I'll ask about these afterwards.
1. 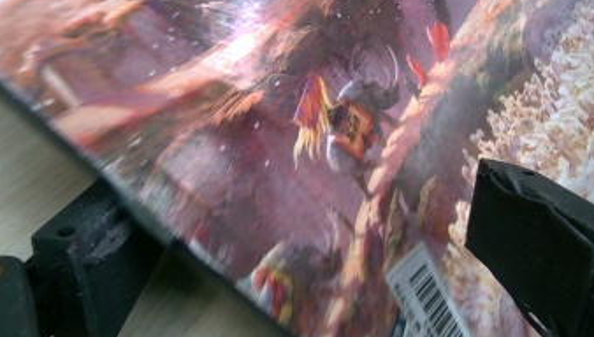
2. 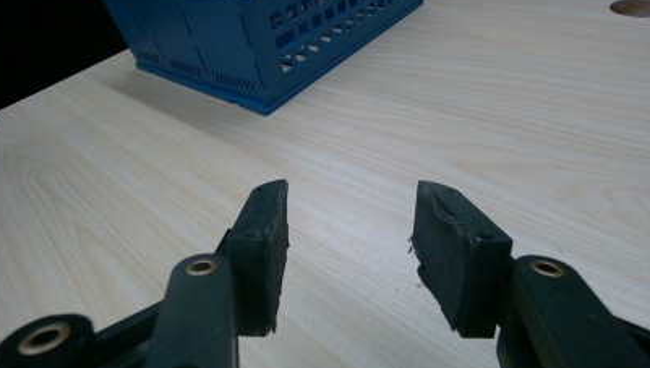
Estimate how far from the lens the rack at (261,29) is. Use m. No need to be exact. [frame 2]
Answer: Around 0.26 m.
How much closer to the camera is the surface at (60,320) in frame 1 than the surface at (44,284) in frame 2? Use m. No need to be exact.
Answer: 0.14 m.
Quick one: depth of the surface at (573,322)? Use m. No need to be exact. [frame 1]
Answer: Around 0.06 m.
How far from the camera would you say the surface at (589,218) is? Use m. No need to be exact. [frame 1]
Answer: Around 0.06 m.
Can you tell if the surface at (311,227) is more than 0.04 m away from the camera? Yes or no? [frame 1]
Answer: Yes.
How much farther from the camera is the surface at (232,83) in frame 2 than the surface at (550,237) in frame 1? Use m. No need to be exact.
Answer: 0.25 m.
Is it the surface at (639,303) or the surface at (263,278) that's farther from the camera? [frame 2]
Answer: The surface at (639,303).
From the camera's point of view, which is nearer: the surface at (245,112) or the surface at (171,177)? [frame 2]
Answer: The surface at (171,177).
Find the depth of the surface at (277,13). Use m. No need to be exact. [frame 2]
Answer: Around 0.28 m.
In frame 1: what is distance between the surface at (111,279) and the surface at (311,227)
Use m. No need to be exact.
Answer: Around 0.04 m.
